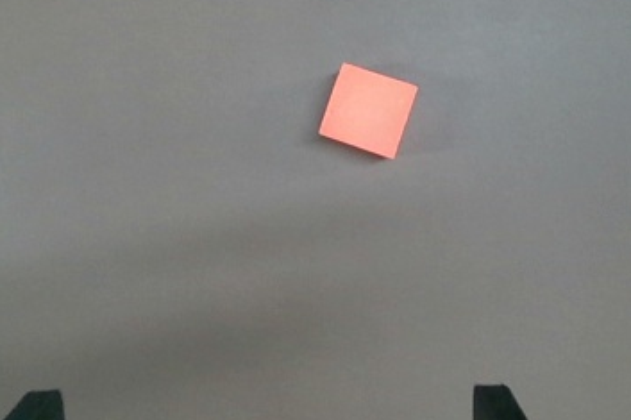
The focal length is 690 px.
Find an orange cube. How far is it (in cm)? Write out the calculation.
Location: (369, 109)
Endpoints: (327, 98), (407, 124)
Size in the image = sqrt((407 - 327)^2 + (124 - 98)^2) = 84 px
Physical size: about 6.5 cm
Distance = focal length * physical size / size in the image = 690 * 6.5 / 84 = 53.4 cm
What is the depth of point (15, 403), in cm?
61.5
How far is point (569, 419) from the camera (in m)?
0.595
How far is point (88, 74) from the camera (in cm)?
60.7
